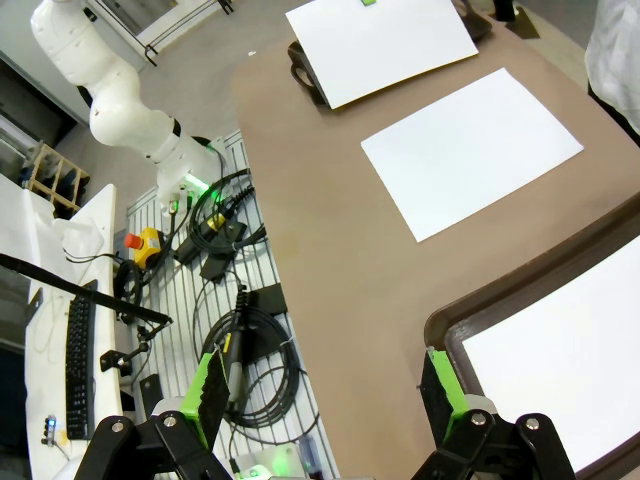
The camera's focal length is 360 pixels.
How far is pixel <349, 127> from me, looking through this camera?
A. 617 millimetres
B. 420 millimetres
A. 617 millimetres

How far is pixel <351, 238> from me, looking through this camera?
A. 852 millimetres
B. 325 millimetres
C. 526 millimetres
C. 526 millimetres

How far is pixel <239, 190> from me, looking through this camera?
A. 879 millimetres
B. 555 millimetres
A. 879 millimetres

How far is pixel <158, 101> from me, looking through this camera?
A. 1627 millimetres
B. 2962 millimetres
B. 2962 millimetres

